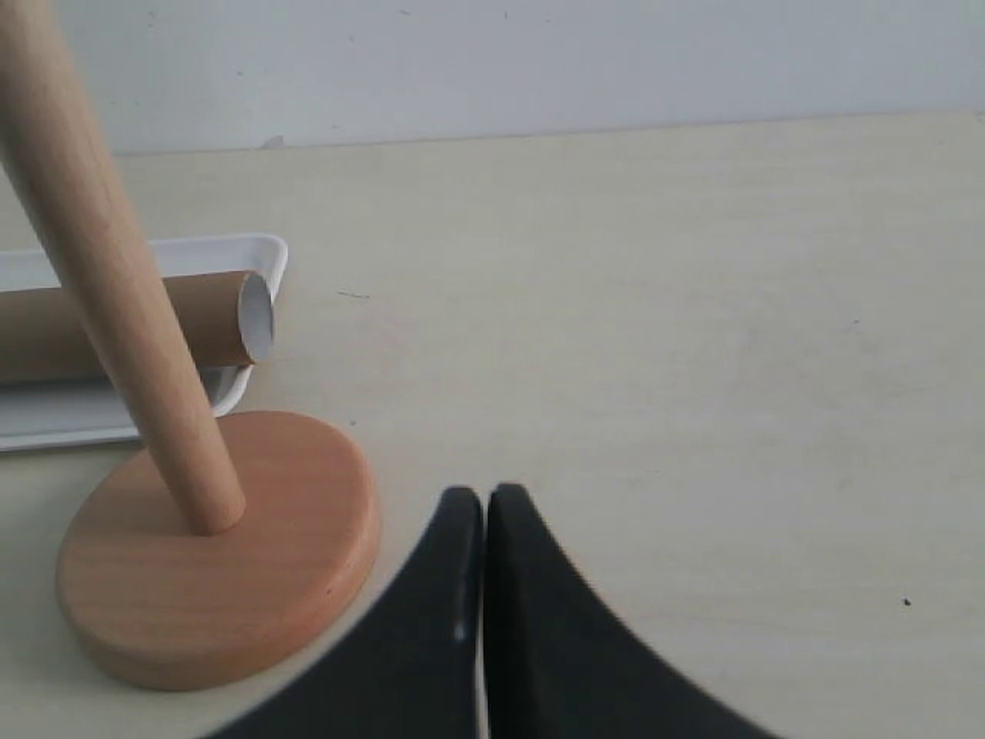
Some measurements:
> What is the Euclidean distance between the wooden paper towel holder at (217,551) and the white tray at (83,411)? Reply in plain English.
It's about 15.4 cm.
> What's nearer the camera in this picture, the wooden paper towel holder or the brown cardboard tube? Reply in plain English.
It looks like the wooden paper towel holder is nearer.
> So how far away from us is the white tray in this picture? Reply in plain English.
40.1 cm, roughly.
